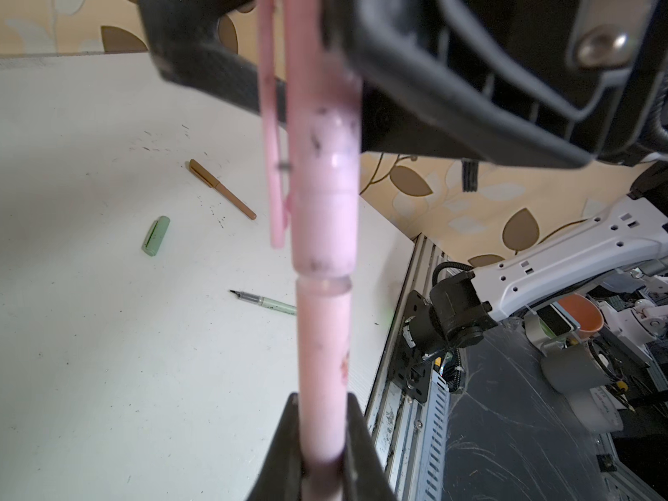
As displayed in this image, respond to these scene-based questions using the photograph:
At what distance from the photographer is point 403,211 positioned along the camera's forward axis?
0.738m

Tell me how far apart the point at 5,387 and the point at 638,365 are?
1.511 metres

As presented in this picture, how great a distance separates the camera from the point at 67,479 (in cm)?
21.3

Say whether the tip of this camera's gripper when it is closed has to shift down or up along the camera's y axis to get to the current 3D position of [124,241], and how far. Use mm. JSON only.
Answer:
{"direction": "up", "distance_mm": 61}

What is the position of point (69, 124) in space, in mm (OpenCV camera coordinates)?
(-381, -169, 385)

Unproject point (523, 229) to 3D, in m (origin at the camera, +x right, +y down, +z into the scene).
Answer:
(0.430, -0.044, 0.654)

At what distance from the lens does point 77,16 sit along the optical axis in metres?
0.459

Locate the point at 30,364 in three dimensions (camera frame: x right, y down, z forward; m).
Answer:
(-0.269, 0.094, 0.236)

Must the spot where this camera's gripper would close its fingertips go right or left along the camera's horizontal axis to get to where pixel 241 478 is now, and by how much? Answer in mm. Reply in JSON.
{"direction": "left", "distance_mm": 87}

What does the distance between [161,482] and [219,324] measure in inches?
5.79

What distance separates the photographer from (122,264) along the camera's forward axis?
0.320 m

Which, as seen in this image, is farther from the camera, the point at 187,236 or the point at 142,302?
the point at 187,236

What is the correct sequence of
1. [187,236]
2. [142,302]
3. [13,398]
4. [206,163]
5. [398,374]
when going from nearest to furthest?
[13,398] → [142,302] → [187,236] → [398,374] → [206,163]

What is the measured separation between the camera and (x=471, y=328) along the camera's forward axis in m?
0.392

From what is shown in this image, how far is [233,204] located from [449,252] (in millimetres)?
557

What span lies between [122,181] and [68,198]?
6.6cm

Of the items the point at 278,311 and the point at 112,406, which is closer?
the point at 112,406

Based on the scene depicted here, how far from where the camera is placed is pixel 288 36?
0.040m

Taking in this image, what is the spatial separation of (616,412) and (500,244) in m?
0.415

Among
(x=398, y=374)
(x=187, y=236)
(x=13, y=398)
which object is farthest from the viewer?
(x=398, y=374)

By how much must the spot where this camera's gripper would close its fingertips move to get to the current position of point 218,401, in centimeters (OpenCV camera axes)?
(-12.1, 10.1, 20.3)

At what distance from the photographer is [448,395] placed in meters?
0.470

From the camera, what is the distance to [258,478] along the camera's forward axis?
6.0cm

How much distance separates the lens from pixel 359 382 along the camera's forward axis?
1.313ft

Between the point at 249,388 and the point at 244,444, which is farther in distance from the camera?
the point at 249,388

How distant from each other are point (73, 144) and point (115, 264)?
0.635ft

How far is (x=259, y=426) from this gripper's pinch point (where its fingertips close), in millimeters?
259
